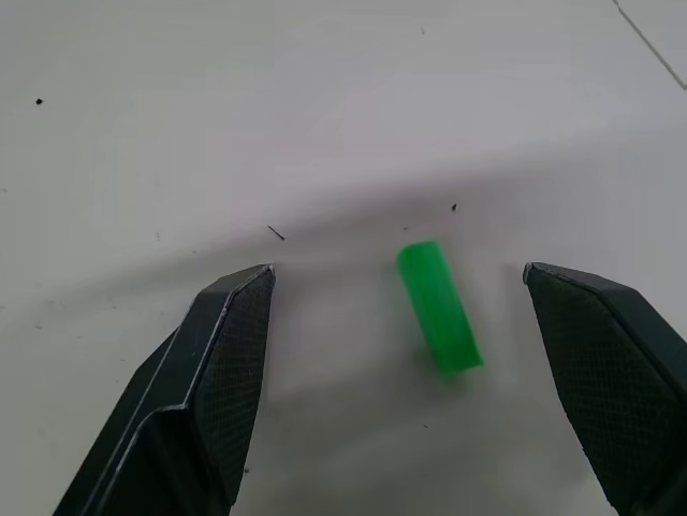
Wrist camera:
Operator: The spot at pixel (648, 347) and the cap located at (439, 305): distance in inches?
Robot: approx. 1.9 inches
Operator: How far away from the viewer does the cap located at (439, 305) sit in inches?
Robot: approx. 4.2 inches
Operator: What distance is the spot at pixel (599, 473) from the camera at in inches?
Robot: approx. 2.8 inches
